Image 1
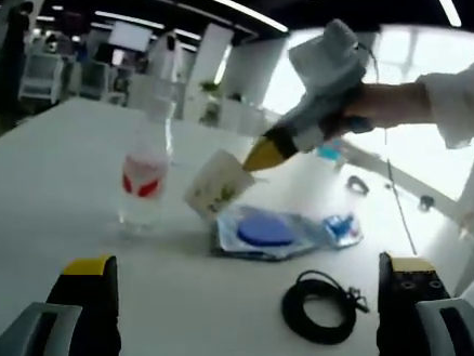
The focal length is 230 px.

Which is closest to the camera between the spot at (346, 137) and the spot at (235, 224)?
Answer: spot at (235, 224)
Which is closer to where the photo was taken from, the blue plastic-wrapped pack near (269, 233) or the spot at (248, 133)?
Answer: blue plastic-wrapped pack near (269, 233)
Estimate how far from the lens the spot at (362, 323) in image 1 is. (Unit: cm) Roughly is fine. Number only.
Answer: 23
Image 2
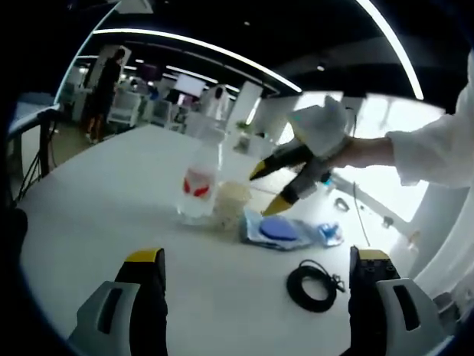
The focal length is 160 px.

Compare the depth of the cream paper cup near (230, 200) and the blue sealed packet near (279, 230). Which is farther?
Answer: blue sealed packet
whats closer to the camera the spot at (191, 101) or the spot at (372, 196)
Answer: spot at (372, 196)
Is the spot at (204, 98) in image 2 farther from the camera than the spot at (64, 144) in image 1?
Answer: Yes.
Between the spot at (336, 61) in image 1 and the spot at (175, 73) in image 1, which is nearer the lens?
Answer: spot at (336, 61) in image 1
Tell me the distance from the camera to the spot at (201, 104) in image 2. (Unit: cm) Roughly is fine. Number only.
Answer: 257
